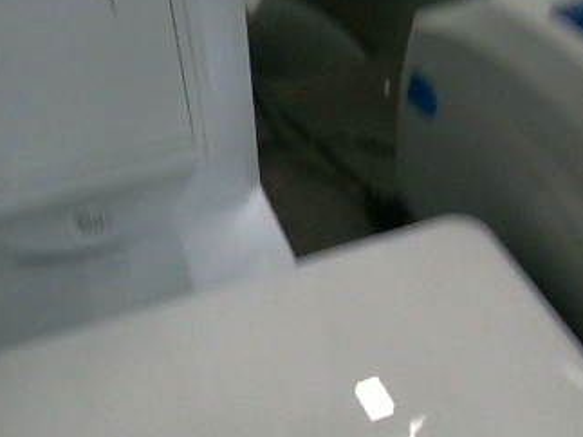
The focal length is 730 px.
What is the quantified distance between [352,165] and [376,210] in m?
0.038

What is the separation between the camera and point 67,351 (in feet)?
1.036

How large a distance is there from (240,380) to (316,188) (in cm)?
24.4

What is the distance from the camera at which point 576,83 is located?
12.03 inches

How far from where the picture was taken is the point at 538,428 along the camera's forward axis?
275mm

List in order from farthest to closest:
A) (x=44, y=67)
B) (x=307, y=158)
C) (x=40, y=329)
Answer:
(x=307, y=158)
(x=40, y=329)
(x=44, y=67)

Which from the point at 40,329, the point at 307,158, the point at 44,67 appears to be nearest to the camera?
the point at 44,67

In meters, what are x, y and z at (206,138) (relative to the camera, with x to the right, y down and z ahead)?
(-0.038, -0.036, 0.350)

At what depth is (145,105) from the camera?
317mm

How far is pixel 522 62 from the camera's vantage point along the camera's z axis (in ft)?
1.068

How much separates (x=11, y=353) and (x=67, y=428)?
0.047 m

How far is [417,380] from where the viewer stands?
0.296 m

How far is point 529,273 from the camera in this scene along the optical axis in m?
0.365

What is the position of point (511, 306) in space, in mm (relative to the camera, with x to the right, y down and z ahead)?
(96, 38, 307)

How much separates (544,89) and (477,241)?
2.85 inches

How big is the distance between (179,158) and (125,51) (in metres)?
0.060

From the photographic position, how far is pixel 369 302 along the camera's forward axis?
324mm

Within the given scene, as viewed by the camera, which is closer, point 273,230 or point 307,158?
point 273,230

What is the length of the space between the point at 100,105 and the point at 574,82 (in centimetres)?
19.6

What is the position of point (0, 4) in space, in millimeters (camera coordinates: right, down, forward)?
(-101, -74, 275)

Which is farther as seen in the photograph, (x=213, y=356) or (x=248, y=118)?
(x=248, y=118)

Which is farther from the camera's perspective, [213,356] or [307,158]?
[307,158]

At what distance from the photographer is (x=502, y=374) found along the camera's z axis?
29.0cm
